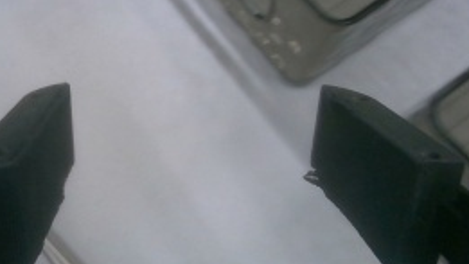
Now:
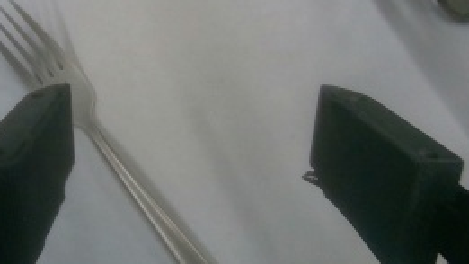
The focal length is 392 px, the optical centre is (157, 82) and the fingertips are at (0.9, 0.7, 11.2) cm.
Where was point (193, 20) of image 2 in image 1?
[95, 108]
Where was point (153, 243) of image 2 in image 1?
out of view
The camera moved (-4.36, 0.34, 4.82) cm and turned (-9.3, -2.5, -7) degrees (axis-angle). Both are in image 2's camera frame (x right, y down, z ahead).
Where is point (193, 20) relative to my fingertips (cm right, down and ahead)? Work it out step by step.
Same point in image 1: (95, 108)
Lens distortion: small
With the camera's turn undone = (95, 108) rotated by (9.3, 2.5, 7) degrees = (113, 38)
Shift in x = 113 - 193 = -80 px
Pixels from centre = 113 - 157 = -44 px
Depth = (focal length * move right - pixels from centre * move ahead) / shift = (392 * (-4.36) - (-44) * 4.82) / (-80) = (-1709.12 - (-212.08)) / (-80) = -1497.04 / (-80) = 18.7 cm
Right of the camera = (x - centre x) * depth / focal length = (193 - 157) * 18.7 / 392 = 1.7 cm
Down from the camera = (y - centre y) * depth / focal length = (20 - 82) * 18.7 / 392 = -3.0 cm
Offset = (right, down, depth) - fingertips = (1.7, -3.0, 18.7) - (0.9, 0.7, 11.2) = (0.8, -3.7, 7.5) cm
Between the fingers? no
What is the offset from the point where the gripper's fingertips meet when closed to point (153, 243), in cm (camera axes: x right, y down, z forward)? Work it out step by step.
Same point in image 1: out of view, so can't triangulate
Depth ≈ 16.6 cm
Right of the camera = (x - centre x) * depth / focal length = (153 - 157) * 16.6 / 392 = -0.2 cm
Down from the camera = (y - centre y) * depth / focal length = (243 - 82) * 16.6 / 392 = 6.8 cm
Offset = (right, down, depth) - fingertips = (-0.2, 6.8, 16.6) - (0.9, 0.7, 11.2) = (-1.1, 6.1, 5.4) cm
Between the fingers? no
